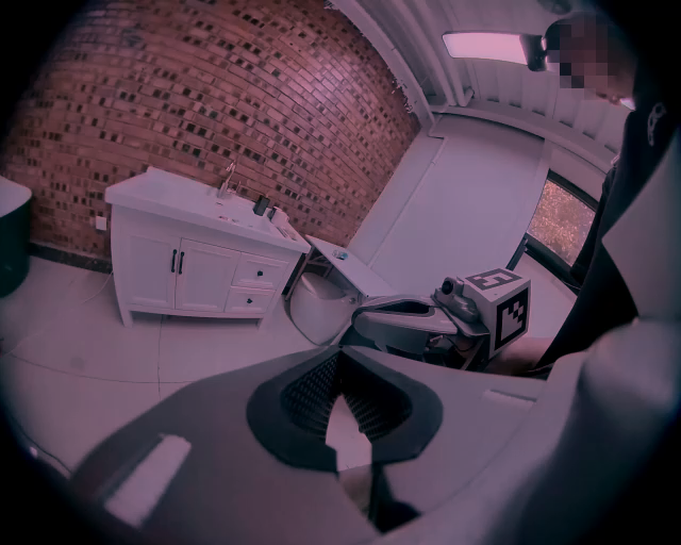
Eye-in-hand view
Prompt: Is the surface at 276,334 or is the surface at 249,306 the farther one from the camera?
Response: the surface at 276,334

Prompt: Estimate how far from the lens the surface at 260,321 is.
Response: 111.9cm

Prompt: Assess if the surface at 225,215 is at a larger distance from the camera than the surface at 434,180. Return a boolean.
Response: false

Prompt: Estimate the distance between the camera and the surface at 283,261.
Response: 91.9cm

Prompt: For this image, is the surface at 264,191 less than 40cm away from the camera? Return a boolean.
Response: false

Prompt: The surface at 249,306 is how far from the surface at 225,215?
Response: 58.8cm

